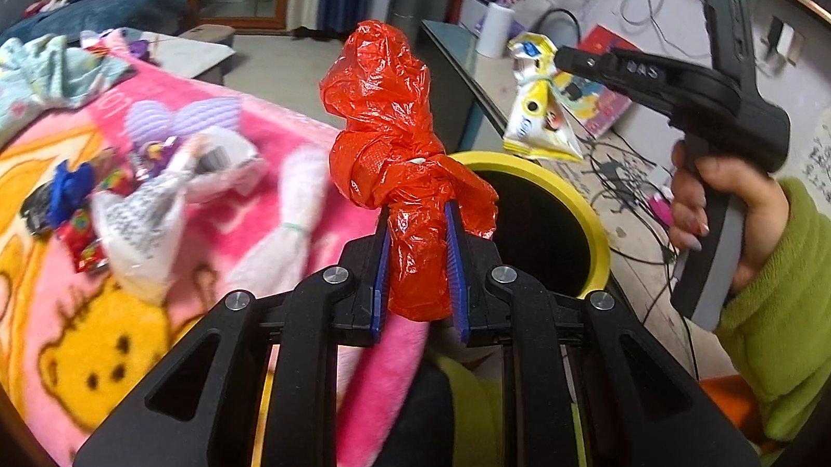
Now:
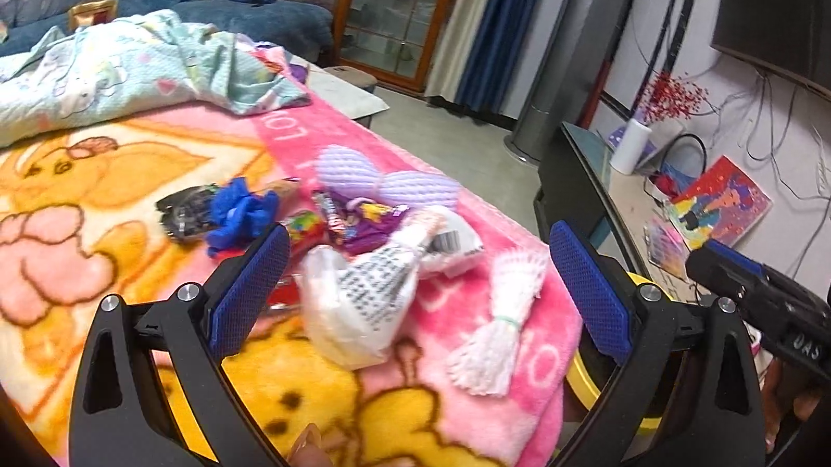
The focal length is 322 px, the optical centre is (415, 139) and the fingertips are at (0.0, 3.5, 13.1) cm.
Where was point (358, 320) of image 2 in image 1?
[130, 251]
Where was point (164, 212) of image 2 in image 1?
[26, 217]
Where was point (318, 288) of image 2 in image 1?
[100, 230]
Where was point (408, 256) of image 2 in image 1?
[172, 181]
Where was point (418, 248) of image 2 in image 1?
[183, 172]
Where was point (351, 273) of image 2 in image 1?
[116, 208]
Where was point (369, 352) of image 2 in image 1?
[155, 281]
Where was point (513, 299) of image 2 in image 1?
[294, 203]
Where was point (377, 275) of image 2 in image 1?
[138, 205]
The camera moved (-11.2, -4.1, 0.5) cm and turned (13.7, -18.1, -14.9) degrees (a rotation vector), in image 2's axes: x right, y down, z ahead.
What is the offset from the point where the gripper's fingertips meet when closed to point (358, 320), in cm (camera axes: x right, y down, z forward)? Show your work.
In image 1: (130, 251)
Lens distortion: too large to triangulate
Depth ≈ 15.8 cm
Right of the camera ≈ -3.2 cm
Down from the camera ≈ 10.2 cm
Offset = (right, down, depth) - fingertips = (-3.2, 10.2, 15.8) - (0.0, 3.5, 13.1) = (-3.2, 6.7, 2.7) cm
Between the fingers? no
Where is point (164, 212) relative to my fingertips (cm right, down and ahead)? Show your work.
In image 1: (26, 217)
Lens distortion: too large to triangulate
Depth ≈ 20.1 cm
Right of the camera ≈ -20.9 cm
Down from the camera ≈ 6.1 cm
Offset = (right, down, depth) - fingertips = (-20.9, 6.1, 20.1) - (0.0, 3.5, 13.1) = (-20.9, 2.6, 7.0) cm
Between the fingers? no
